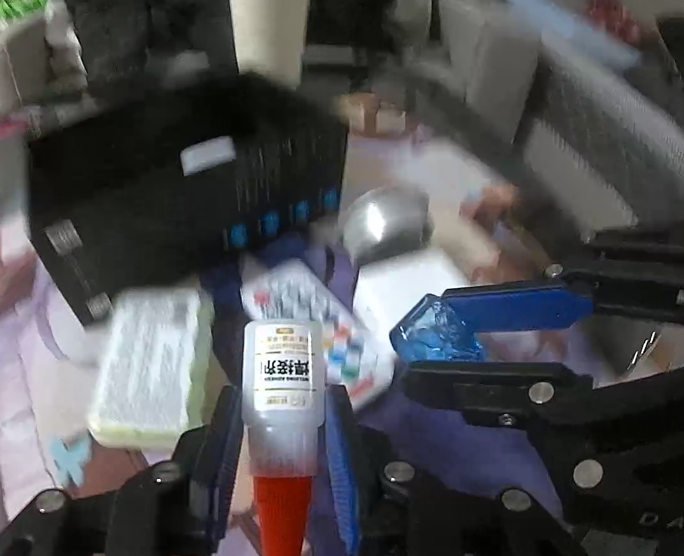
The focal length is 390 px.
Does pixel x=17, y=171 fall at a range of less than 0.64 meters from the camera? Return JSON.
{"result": true}

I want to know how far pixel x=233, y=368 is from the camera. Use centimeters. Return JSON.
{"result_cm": 18.0}

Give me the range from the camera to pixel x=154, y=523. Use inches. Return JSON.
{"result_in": 2.2}

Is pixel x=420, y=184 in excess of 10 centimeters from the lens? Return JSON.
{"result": true}

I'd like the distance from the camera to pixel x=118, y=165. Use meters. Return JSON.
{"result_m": 0.239}

